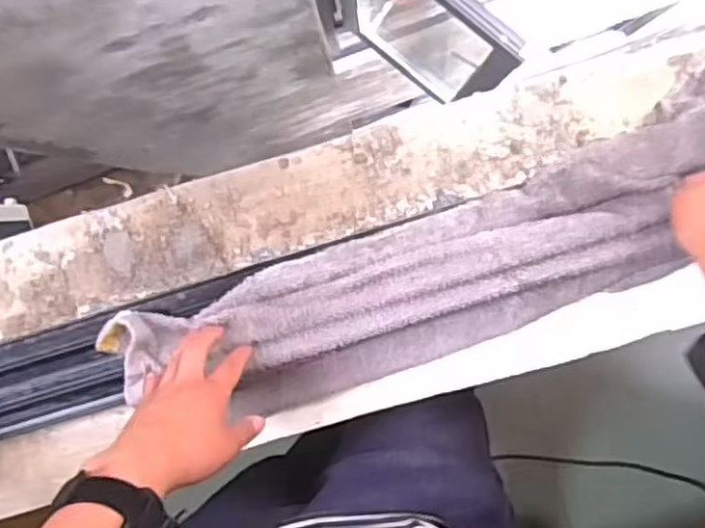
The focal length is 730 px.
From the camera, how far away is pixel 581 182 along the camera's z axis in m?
0.60

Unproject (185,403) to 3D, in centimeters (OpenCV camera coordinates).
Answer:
(-11.9, 9.9, 52.8)

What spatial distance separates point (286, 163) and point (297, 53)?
6.187ft

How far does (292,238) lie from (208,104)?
207.8cm

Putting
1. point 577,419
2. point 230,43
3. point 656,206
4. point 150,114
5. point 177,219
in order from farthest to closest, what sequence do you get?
point 150,114 > point 230,43 > point 577,419 > point 177,219 > point 656,206

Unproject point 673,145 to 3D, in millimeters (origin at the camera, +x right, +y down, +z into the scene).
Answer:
(266, -99, 605)

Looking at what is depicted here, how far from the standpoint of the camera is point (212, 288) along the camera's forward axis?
2.093 ft

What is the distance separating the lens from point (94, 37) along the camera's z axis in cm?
165.1

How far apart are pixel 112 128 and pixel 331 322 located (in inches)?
85.52

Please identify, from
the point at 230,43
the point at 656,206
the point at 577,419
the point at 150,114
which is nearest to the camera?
the point at 656,206

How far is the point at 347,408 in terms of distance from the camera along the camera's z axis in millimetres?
666

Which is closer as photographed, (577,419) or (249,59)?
(577,419)

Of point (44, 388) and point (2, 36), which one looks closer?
point (44, 388)

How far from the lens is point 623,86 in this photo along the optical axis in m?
0.64

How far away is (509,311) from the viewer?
25.20 inches

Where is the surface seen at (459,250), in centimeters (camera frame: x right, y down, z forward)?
(8.8, -1.1, 60.4)

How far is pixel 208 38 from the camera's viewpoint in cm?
194.3

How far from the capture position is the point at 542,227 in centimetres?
59.9

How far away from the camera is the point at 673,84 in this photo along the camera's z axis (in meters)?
0.64

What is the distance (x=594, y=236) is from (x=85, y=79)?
163.9 centimetres

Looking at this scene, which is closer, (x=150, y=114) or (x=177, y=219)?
(x=177, y=219)

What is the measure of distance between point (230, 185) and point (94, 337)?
17.6 cm
